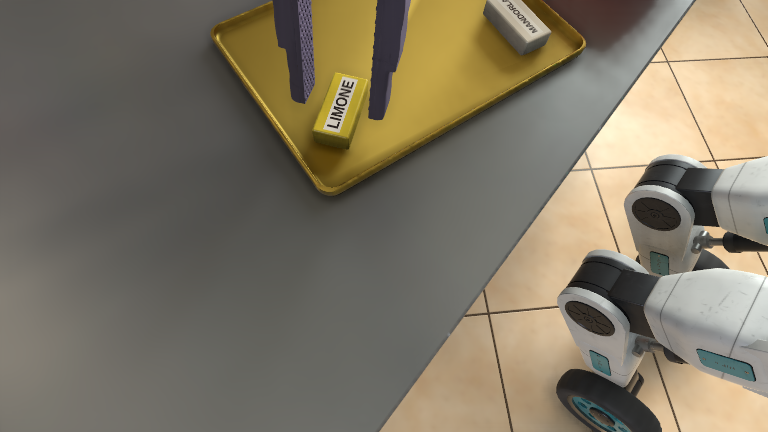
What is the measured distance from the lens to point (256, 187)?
1.077ft

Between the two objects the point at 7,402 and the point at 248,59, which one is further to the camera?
the point at 248,59

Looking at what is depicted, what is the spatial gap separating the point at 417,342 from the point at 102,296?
0.205 metres

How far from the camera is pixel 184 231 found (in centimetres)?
31.2

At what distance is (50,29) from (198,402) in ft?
1.111

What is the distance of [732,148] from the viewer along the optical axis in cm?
139.9

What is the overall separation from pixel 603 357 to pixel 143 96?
2.721 feet

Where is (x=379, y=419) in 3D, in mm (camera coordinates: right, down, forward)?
(-3, 121, 268)

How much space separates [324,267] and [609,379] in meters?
0.819

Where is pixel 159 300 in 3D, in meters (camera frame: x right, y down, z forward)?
(-0.145, 0.055, 0.291)

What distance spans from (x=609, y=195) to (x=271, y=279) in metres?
1.248

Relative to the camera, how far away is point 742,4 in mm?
1678

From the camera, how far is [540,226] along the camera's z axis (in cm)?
125.7

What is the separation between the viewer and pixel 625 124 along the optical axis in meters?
1.419

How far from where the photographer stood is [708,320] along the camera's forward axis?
0.589 meters

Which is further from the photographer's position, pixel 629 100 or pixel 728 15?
pixel 728 15

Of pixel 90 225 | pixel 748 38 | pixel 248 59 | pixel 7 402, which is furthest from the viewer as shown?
pixel 748 38

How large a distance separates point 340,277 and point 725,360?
570 mm

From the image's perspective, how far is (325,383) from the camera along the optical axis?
0.902 ft

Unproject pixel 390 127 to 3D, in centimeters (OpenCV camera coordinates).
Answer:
(0.5, -6.9, 35.2)

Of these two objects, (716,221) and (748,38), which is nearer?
(716,221)

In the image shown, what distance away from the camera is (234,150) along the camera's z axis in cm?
34.1

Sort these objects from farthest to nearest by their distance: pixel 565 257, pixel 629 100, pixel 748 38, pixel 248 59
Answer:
1. pixel 748 38
2. pixel 629 100
3. pixel 565 257
4. pixel 248 59
